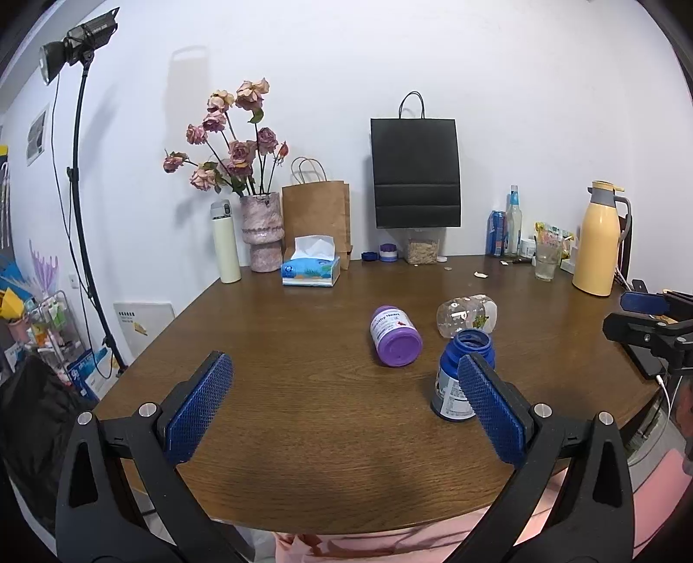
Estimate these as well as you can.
the spot at (x=409, y=456) camera depth: 22.1 cm
nearer item, the spot at (x=338, y=487) vs the spot at (x=484, y=160): The spot at (x=338, y=487)
the spot at (x=396, y=399) z distance from camera: 30.3 cm
